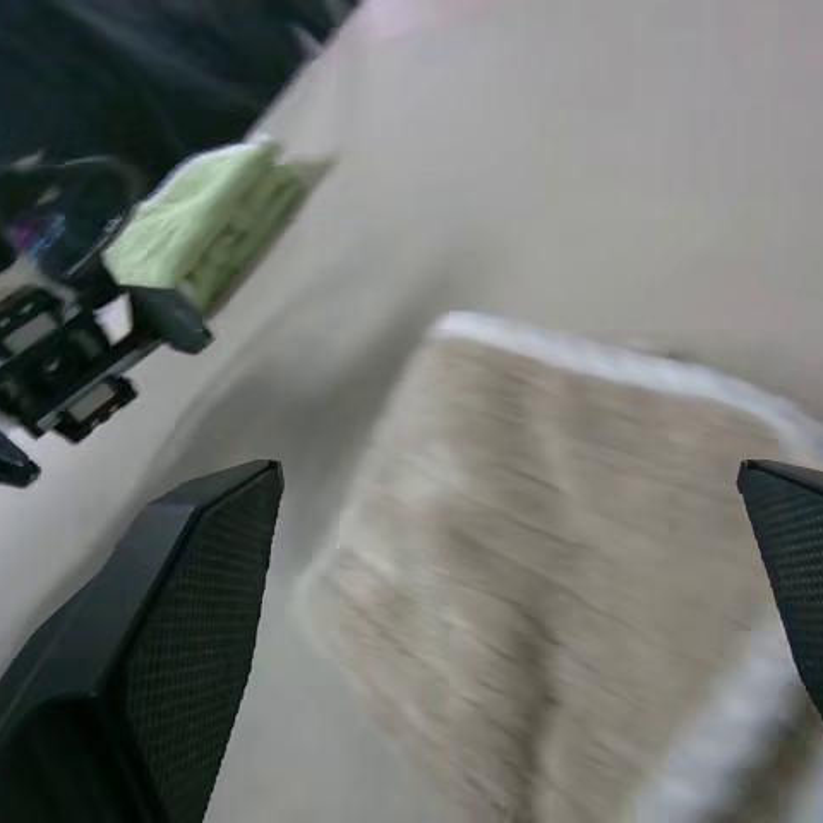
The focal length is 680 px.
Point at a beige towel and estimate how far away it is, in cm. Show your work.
Position in the image: (542, 587)
Opposite edges: (439, 782), (658, 359)
Apparent span = √((658 - 439)² + (782 - 359)²) = 476 px
Actual span ≈ 13.2 cm
Depth = focal length · actual span / apparent span = 680 · 13.2 / 476 = 18.9 cm
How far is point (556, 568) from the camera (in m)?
0.184
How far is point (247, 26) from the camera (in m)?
0.898
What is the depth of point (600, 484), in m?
0.190
